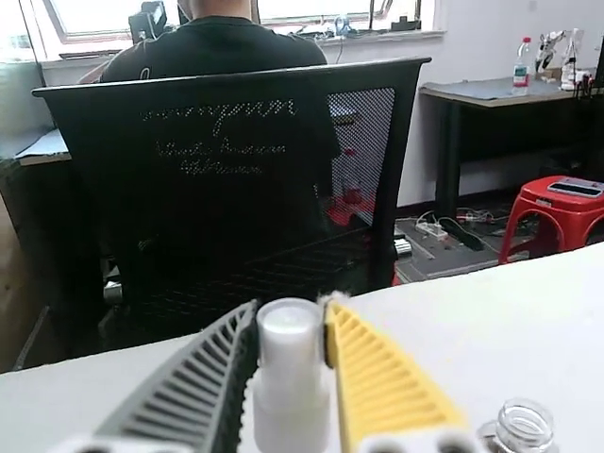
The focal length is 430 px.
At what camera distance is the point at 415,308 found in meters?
0.441

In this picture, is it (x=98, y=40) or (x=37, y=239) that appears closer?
(x=37, y=239)

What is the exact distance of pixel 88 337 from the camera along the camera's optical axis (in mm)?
1547

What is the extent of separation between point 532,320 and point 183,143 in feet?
1.498

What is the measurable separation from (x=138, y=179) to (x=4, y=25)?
1.489m

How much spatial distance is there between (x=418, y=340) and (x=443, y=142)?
191.6 centimetres

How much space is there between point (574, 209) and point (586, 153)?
0.519 metres

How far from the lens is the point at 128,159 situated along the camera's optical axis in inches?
22.18

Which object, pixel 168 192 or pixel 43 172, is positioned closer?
pixel 168 192

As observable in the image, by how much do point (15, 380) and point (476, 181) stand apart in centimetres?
236.5

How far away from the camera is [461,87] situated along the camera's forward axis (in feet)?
6.618

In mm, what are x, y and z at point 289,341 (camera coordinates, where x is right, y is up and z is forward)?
(-4, -32, 122)

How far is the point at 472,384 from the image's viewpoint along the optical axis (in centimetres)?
34.6

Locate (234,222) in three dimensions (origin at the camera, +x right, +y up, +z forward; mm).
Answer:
(-100, 11, 636)

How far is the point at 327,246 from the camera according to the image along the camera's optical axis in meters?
0.691

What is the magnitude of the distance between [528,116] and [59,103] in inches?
88.83

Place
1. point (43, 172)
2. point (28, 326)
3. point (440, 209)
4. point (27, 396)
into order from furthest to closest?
point (440, 209) → point (43, 172) → point (28, 326) → point (27, 396)

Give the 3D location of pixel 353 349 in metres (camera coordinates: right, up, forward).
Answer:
(0.013, -0.031, 0.109)

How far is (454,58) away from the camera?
82.78 inches

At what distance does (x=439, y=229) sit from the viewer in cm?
216.6

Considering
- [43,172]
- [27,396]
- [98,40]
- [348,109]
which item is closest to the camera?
[27,396]

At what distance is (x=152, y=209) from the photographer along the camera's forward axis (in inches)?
23.74

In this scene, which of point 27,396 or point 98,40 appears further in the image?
point 98,40
